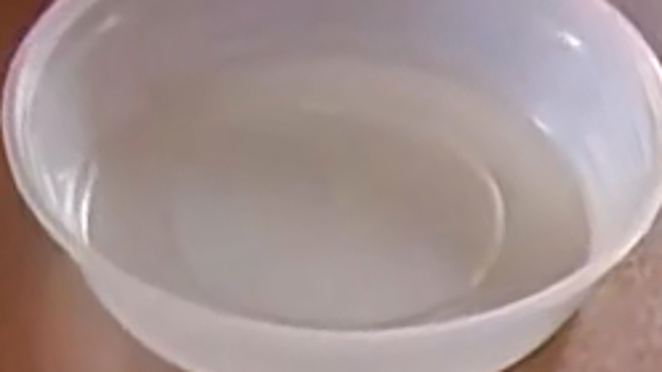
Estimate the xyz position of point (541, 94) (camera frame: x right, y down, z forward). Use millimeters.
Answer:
(85, -37, 610)

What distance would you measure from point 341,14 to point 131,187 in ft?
0.36

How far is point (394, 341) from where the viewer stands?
0.53m

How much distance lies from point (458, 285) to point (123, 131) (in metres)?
0.14

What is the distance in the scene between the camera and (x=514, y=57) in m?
0.61

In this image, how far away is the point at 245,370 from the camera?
0.52 meters

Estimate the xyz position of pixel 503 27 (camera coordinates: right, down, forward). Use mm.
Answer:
(70, -64, 610)

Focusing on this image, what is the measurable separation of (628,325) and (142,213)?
0.19 metres

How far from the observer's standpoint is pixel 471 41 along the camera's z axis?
0.61m

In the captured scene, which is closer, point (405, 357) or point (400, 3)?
point (405, 357)

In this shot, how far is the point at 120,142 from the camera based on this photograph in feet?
1.93

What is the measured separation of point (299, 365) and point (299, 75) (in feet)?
0.45

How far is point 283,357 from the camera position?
51.9 cm

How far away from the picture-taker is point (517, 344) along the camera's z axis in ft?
1.75

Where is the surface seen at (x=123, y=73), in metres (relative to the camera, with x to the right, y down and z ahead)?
(-0.079, -0.043, 0.587)

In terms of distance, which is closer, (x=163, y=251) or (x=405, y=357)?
(x=405, y=357)

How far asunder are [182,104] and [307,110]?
0.05 m

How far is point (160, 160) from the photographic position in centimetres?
59.1

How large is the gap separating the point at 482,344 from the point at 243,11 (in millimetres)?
170

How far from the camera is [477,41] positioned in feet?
2.00
